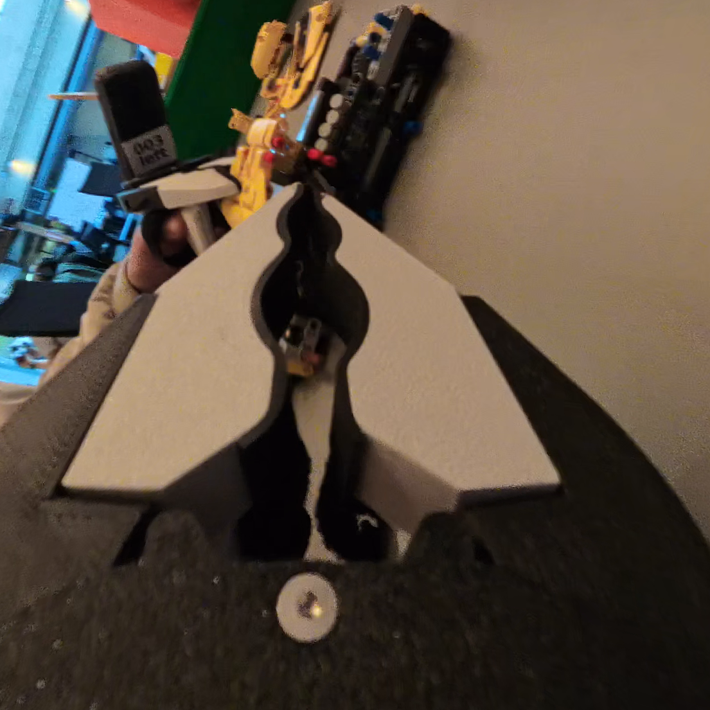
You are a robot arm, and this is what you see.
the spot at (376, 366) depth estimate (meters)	0.083
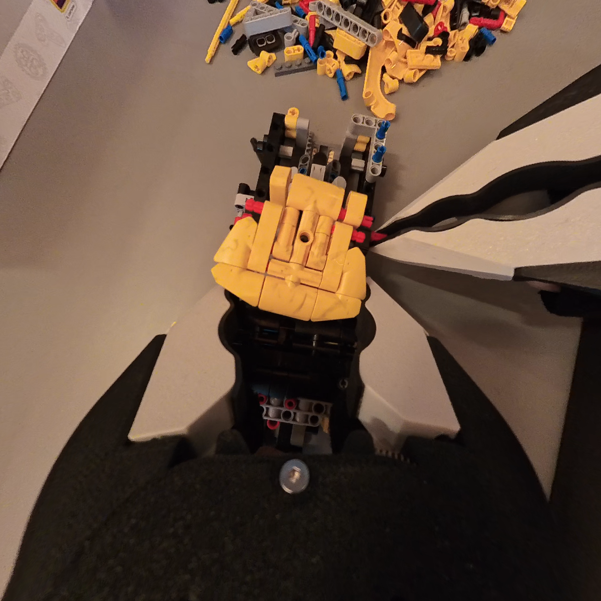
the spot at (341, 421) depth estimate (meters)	0.141
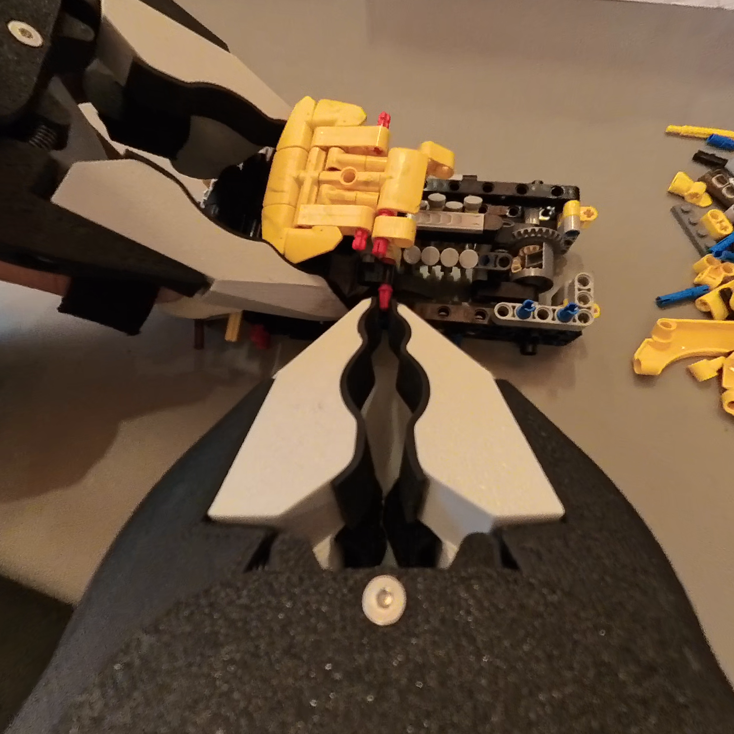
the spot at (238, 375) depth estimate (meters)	0.187
